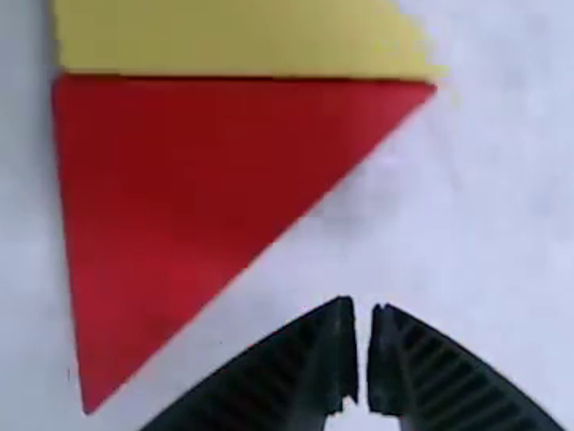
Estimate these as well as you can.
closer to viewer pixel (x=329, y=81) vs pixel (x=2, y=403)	pixel (x=329, y=81)
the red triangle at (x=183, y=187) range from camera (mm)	142
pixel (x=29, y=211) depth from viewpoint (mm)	149
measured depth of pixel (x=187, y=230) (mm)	144
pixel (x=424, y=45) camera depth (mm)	133
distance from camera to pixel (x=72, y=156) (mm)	142
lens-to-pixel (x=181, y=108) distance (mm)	138
